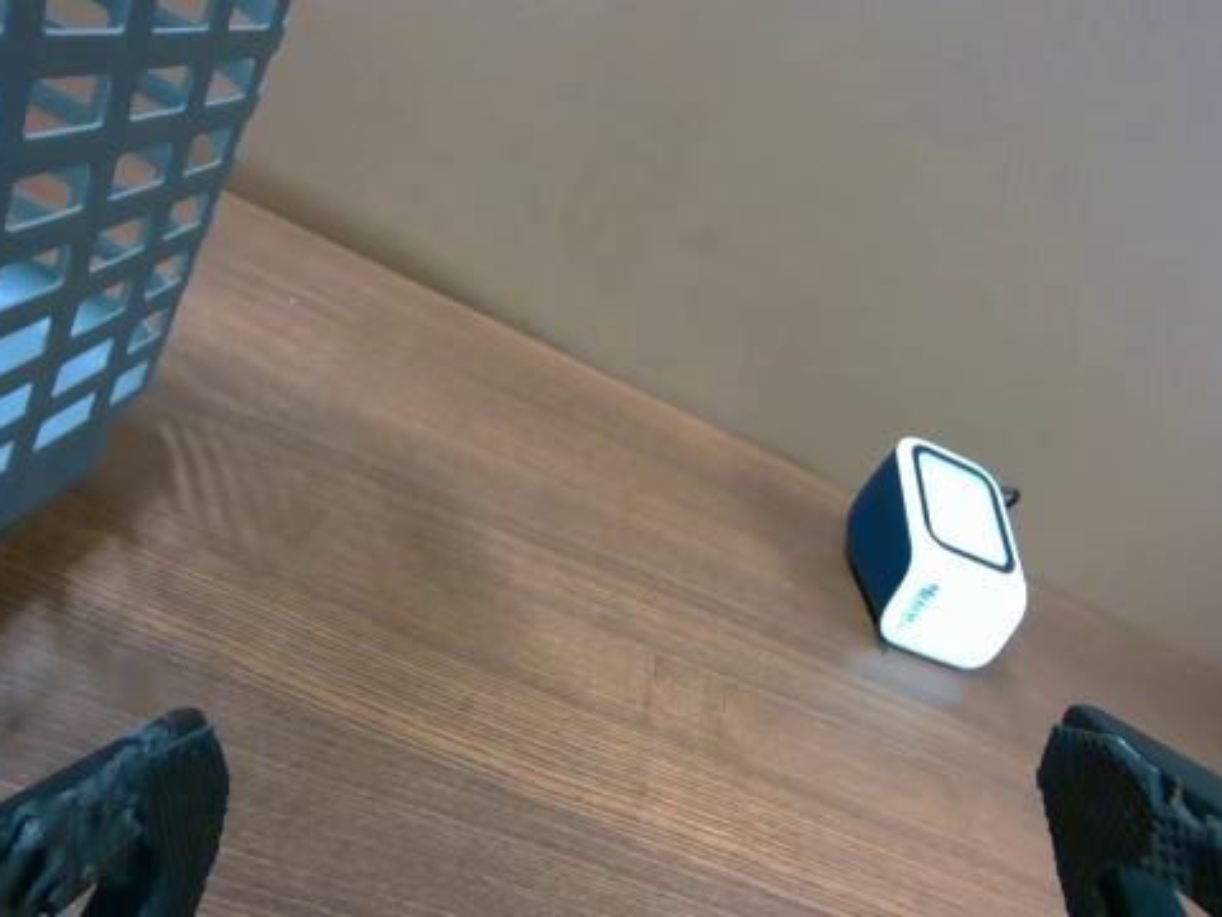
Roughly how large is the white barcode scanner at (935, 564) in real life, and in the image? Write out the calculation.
Actual size ~ 14.5 cm
Edge pixels: (904, 439), (961, 666)
Apparent size = sqrt((961 - 904)**2 + (666 - 439)**2) = 234 px
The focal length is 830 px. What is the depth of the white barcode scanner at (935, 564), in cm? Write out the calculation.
Depth = focal length * actual size / apparent size = 830 * 14.5 / 234 = 51.4 cm
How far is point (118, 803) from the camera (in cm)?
7.6
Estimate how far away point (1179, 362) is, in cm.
59.6
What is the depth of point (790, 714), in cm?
40.0
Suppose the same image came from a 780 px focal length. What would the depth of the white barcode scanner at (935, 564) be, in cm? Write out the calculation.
Depth = focal length * actual size / apparent size = 780 * 14.5 / 234 = 48.3 cm
